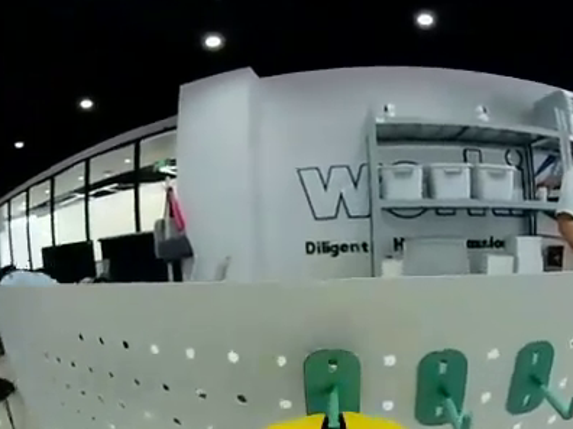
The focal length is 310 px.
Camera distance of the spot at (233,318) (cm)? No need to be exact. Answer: 14 centimeters
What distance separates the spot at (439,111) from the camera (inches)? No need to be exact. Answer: 92 inches
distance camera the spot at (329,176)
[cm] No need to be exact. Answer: 251 centimeters
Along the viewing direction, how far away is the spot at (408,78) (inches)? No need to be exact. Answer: 95 inches
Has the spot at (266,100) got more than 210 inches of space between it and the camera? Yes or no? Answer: No
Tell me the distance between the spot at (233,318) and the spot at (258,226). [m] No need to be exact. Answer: 2.41 meters
